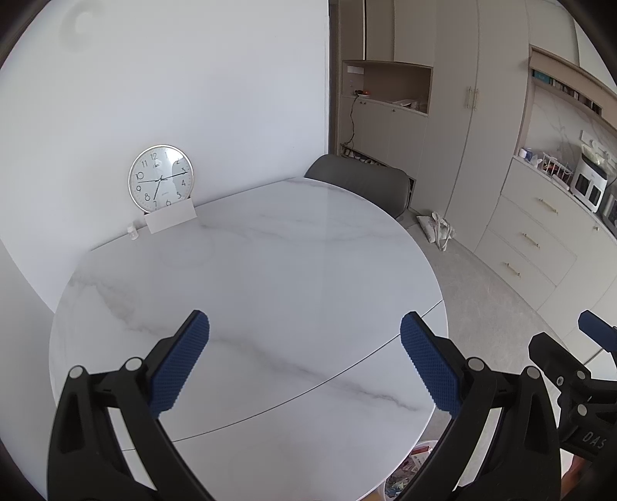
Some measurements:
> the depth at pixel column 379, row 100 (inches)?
roughly 82.2 inches
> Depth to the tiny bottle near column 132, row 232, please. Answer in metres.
roughly 0.707 metres
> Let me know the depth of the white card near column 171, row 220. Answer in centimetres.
roughly 76.2 centimetres
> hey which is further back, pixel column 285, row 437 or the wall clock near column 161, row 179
the wall clock near column 161, row 179
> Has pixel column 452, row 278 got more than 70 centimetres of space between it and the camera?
yes
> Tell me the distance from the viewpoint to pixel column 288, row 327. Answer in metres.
roughly 0.492 metres
